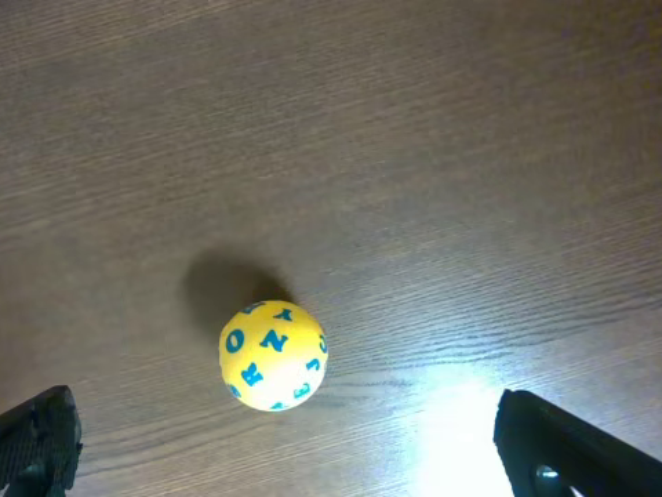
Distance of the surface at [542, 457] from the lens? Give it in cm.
Estimated at 8.3 centimeters.
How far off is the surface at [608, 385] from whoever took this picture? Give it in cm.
Somewhere near 35.2 centimeters.
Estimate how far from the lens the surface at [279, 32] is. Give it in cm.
Somewhere near 28.2 centimeters.
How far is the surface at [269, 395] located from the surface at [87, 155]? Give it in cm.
I get 18.8 centimeters.
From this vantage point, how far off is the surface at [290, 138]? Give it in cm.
It's roughly 29.2 centimeters from the lens.
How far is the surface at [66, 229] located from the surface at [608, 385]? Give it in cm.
Looks like 40.3 centimeters.
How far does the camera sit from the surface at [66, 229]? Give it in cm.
That's 27.6 centimeters.
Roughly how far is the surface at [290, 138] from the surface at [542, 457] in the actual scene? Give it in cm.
Approximately 24.4 centimeters.
